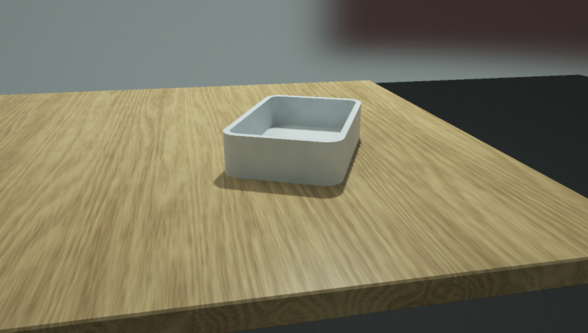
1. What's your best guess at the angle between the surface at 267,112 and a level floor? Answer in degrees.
about 90°
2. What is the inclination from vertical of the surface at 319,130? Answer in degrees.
about 89°
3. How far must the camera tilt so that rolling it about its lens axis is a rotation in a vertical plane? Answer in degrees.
about 21°
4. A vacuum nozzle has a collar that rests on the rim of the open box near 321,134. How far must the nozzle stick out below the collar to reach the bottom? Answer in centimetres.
about 4.8 cm
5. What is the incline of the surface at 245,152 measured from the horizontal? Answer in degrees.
about 90°
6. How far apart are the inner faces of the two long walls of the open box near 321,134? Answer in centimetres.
about 14.0 cm
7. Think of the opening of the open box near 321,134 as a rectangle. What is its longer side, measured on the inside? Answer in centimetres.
about 21.7 cm
